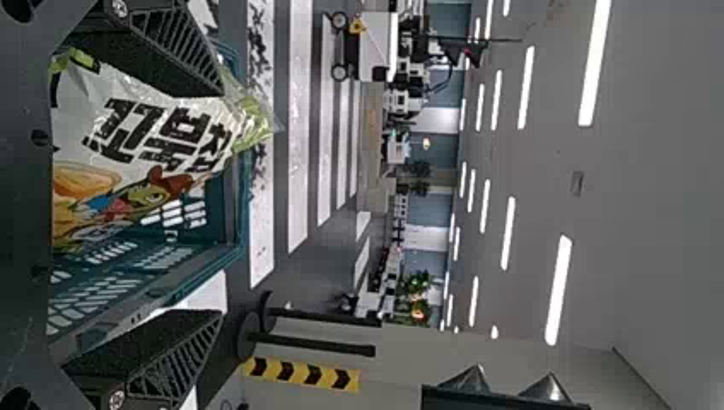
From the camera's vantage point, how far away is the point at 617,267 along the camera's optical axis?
2.919 metres

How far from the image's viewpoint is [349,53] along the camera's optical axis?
420.3 cm

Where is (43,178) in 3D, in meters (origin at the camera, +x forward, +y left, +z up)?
(0.119, 0.103, 0.008)

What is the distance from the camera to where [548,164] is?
15.136 feet

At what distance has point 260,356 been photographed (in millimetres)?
2552

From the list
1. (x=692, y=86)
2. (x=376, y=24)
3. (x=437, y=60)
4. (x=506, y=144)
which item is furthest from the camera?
(x=437, y=60)

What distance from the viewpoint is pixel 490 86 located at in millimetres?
8836

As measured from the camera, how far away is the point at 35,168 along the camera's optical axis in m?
0.117

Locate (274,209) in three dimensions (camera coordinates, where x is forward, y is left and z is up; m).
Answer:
(2.843, 0.675, -0.046)

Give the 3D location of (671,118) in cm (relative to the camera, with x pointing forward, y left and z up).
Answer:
(243.1, -205.2, 56.1)

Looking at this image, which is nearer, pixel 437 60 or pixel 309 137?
pixel 309 137

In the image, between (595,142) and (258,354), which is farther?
(595,142)

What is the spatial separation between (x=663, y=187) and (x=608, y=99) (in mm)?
1151

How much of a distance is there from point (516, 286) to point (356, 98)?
3.782 metres

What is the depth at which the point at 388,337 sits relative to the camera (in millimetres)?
2927

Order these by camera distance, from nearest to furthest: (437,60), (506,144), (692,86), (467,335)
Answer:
(692,86)
(467,335)
(506,144)
(437,60)

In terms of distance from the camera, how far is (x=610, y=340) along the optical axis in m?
2.919

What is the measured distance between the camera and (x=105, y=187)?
0.846 feet

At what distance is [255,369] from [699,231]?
9.369 ft

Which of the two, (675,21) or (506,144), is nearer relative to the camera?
(675,21)

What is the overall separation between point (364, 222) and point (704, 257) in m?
6.037

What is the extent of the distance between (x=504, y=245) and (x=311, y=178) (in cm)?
412.8

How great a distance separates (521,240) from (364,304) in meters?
2.620
